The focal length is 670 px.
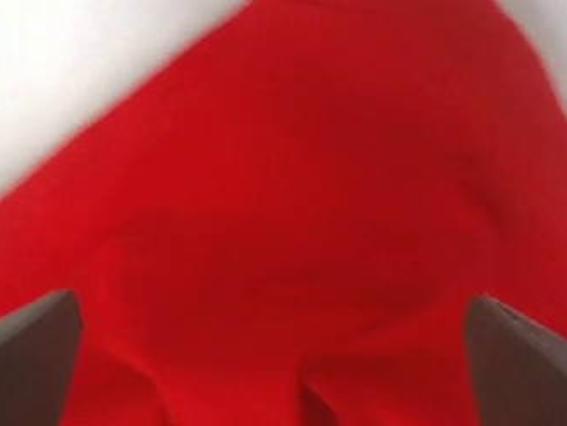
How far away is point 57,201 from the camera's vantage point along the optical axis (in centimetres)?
27.7

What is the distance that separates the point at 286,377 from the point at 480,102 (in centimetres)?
12.6

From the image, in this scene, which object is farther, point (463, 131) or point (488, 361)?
point (463, 131)

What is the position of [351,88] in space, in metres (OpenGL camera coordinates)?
(0.025, 0.045, -0.246)

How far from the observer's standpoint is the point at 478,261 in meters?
0.25

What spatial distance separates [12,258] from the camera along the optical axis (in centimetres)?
28.6

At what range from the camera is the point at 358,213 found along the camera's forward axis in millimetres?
255

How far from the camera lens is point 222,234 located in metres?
0.27

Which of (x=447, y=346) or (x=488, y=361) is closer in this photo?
(x=488, y=361)

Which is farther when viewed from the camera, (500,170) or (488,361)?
(500,170)

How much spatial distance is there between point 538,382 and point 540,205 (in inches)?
5.57

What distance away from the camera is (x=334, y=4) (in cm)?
24.2

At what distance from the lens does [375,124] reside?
248 mm

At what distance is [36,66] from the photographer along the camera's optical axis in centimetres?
28.5

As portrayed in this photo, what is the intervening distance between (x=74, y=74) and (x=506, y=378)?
0.22 meters

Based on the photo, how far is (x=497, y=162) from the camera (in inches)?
9.38

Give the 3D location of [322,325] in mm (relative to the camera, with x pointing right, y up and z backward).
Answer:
(15, -44, -262)

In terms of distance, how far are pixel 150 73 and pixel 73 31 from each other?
37 mm

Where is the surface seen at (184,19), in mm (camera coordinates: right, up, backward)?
(-39, 76, -269)

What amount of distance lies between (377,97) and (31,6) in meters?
0.15

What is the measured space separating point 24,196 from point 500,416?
21.9 centimetres
